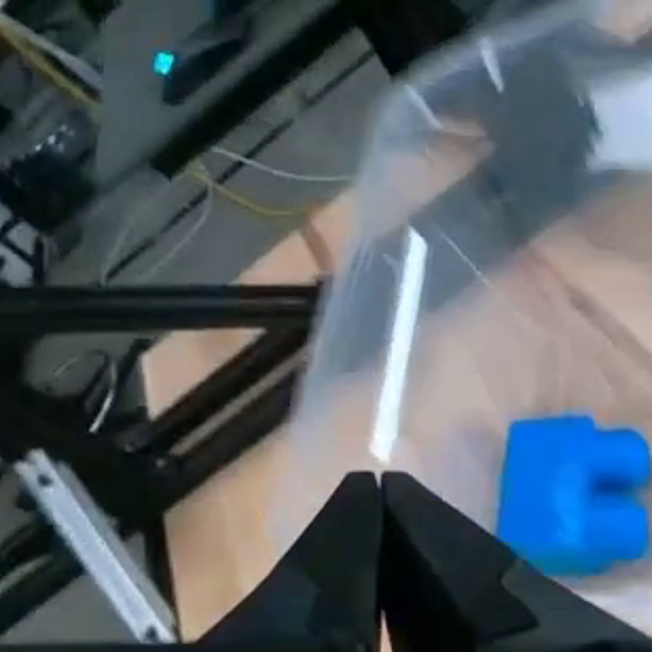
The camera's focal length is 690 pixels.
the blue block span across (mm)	59
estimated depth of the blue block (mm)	293
